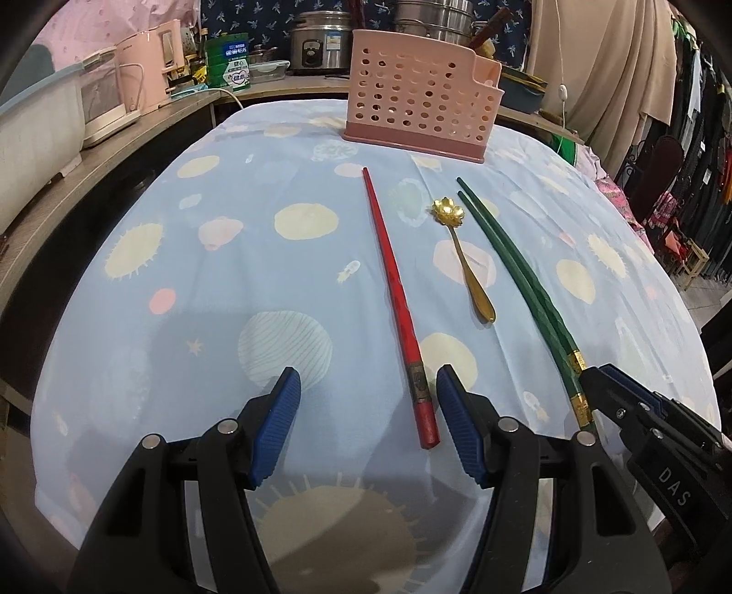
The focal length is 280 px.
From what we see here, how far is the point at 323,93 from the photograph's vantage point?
560 mm

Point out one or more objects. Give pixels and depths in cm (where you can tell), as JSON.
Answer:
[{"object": "pink perforated utensil holder", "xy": [421, 119], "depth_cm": 27.8}, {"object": "red chopstick", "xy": [397, 302], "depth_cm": 15.3}, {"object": "rice cooker", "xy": [320, 41]}, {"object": "wooden counter", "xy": [116, 140]}, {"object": "gold flower-headed spoon", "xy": [462, 256], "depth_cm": 18.6}, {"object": "pink kettle", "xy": [151, 63]}]

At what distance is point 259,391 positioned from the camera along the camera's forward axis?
4.55 inches

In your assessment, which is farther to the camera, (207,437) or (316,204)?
(316,204)

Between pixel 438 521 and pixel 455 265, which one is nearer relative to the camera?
pixel 438 521

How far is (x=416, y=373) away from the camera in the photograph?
0.12m

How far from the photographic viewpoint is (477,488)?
3.66 inches

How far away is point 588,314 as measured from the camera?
0.533 feet

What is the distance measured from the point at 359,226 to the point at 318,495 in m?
0.17

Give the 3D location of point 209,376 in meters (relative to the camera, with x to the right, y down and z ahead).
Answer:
(-0.076, 0.039, 0.116)

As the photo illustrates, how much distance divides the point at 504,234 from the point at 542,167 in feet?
0.90

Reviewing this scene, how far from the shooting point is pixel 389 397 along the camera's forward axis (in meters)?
0.12

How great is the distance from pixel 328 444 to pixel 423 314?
0.275ft

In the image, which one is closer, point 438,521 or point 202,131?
point 438,521

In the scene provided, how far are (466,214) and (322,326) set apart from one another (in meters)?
0.16

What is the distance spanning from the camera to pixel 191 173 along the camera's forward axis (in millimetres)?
241

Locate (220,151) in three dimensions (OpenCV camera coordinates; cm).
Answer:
(-17.7, -17.6, 27.4)

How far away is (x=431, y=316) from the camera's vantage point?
0.15 m
